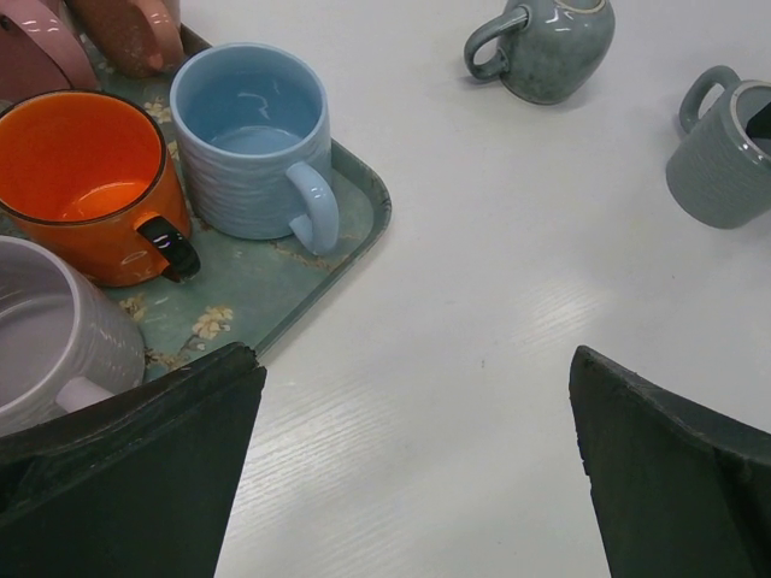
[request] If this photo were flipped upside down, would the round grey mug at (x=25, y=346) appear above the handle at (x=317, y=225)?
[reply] Yes.
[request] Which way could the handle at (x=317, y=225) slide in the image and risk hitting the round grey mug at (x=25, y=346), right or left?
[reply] Left.
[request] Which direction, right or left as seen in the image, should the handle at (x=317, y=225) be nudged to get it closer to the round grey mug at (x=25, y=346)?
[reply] Left.
